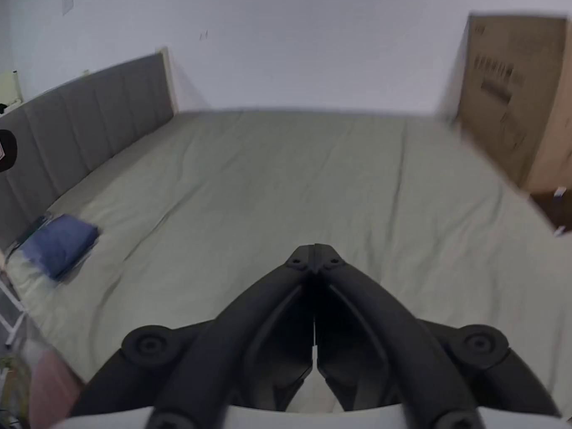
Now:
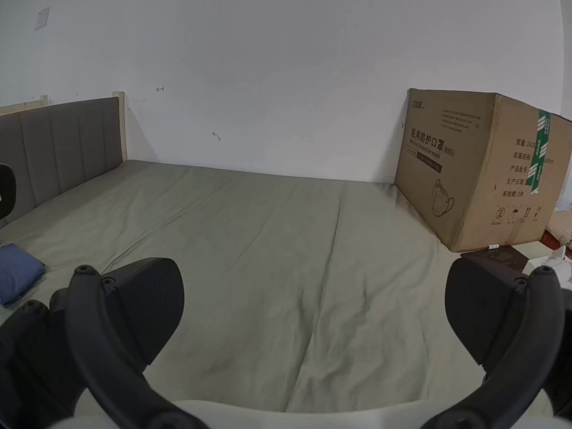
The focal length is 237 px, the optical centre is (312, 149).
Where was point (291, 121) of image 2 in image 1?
[345, 52]
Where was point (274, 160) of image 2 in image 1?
[330, 94]
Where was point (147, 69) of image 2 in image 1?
[186, 20]
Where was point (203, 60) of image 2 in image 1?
[244, 0]
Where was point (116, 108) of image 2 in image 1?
[161, 63]
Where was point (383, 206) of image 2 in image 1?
[448, 139]
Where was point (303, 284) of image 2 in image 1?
[371, 222]
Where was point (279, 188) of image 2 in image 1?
[338, 123]
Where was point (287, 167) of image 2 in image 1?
[345, 100]
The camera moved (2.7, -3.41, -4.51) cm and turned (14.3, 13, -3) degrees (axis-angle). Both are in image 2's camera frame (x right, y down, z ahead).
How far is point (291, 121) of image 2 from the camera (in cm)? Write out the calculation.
In image 1: (345, 52)
Lens distortion: too large to triangulate
Depth: about 110.6 cm
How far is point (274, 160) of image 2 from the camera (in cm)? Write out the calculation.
In image 1: (330, 94)
Lens distortion: small
Corrected for the turn = (330, 94) rotated by (-14.3, -13, 3) degrees = (277, 154)
Parallax in y = 154 - 160 = -6 px, too small to triangulate
Depth: about 114.6 cm
